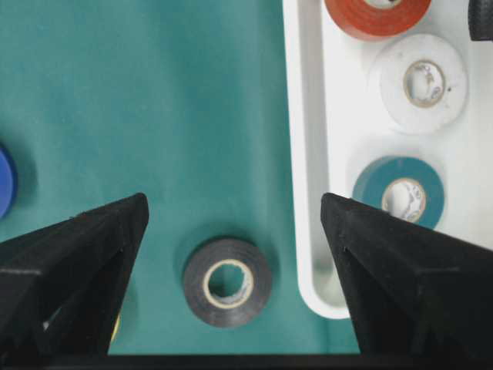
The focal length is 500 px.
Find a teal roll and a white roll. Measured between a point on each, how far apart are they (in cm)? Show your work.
Teal roll: at (398, 193), depth ≈ 40.2 cm
White roll: at (424, 83), depth ≈ 39.9 cm
Offset across the image ≈ 8.9 cm
Depth offset = 40.2 − 39.9 = 0.3 cm
Total distance = √(offset across the image² + depth offset²) = √(8.9² + 0.3²) = 8.9 cm
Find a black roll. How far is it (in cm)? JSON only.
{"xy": [227, 281], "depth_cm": 38.3}
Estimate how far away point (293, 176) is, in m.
0.348
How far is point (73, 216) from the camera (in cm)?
35.5
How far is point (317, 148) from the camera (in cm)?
38.2
